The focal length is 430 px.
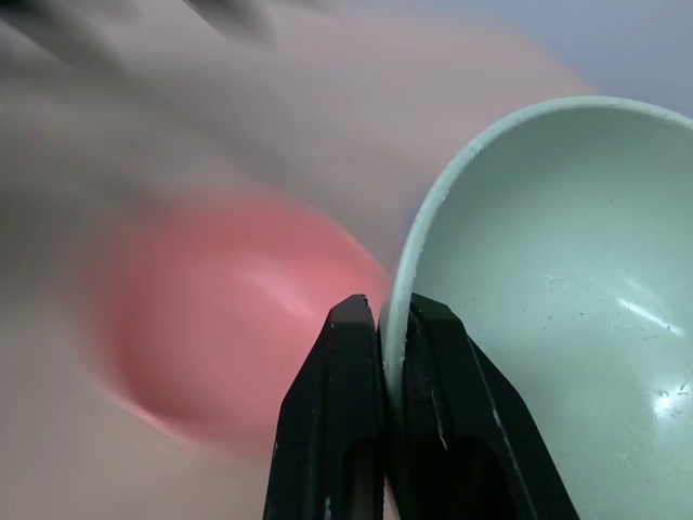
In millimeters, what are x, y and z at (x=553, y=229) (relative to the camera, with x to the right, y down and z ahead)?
(65, -9, 131)

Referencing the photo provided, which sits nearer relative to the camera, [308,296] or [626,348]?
[626,348]

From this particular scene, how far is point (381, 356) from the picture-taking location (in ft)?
0.24

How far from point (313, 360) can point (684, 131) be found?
0.374 feet

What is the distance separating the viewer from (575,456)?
0.12 m

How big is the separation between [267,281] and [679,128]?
20.0cm

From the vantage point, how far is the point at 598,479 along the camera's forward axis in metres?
0.12

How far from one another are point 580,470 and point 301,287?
0.546ft

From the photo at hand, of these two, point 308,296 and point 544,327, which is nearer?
point 544,327

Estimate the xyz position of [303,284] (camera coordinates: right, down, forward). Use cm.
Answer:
(-2.2, 1.5, 25.4)

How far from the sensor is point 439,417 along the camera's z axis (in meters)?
0.06

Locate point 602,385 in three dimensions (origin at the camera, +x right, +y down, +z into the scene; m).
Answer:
(0.081, 0.039, 0.131)

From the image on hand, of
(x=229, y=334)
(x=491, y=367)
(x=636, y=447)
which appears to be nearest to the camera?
(x=491, y=367)

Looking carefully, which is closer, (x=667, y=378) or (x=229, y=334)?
(x=667, y=378)

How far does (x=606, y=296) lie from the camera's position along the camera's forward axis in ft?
0.45

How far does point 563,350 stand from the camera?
131mm

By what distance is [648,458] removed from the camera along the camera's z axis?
0.409 ft

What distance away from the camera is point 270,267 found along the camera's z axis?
0.840ft

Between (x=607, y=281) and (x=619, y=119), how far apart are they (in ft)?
0.18

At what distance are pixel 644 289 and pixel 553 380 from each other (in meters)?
0.04

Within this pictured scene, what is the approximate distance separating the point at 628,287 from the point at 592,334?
0.02 meters

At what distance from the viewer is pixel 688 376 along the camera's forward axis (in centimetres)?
13.0

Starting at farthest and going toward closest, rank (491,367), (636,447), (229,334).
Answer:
(229,334), (636,447), (491,367)
